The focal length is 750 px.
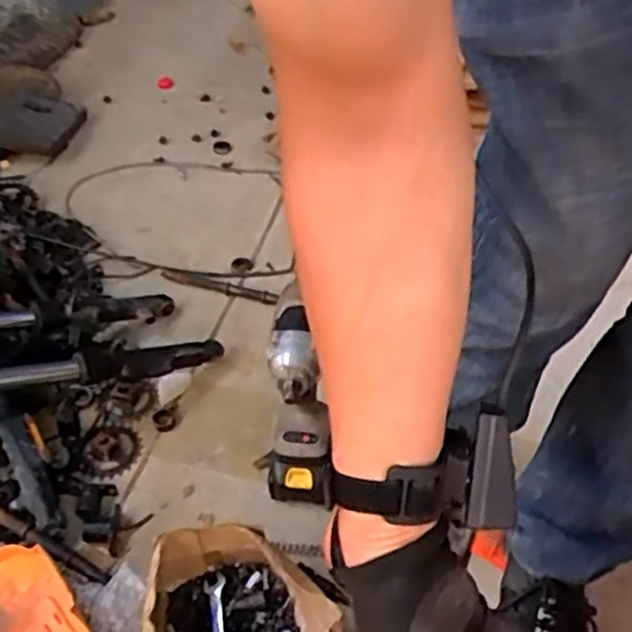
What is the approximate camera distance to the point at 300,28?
295mm

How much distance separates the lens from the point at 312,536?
896 millimetres

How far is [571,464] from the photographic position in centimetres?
69.1

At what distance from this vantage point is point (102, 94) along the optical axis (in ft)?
5.354

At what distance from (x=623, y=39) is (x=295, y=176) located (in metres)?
0.208

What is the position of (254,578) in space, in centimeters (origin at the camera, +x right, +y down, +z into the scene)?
(-6.8, 29.1, 81.0)

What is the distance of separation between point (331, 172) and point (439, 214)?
2.17 inches

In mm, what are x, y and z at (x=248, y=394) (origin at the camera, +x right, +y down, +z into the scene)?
(-95, 111, 1039)

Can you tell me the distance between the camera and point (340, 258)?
0.372 meters

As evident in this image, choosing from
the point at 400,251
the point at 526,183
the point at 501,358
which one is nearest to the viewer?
the point at 400,251

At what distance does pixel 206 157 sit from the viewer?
57.99 inches

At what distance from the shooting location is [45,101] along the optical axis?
157.1 cm

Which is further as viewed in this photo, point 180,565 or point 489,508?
point 180,565

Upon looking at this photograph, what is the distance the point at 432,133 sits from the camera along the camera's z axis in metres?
0.347

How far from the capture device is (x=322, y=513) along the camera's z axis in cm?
91.1

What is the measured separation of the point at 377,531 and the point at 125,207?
108.6 cm

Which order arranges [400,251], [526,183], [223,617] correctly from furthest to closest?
[223,617] → [526,183] → [400,251]

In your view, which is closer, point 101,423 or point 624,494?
point 624,494

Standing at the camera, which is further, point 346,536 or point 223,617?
point 223,617

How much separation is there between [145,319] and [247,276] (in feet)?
0.631

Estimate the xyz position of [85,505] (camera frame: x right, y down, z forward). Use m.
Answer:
(-0.277, 0.228, 0.878)

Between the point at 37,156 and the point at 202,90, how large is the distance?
1.271 ft

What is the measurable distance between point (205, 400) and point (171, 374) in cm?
6.6
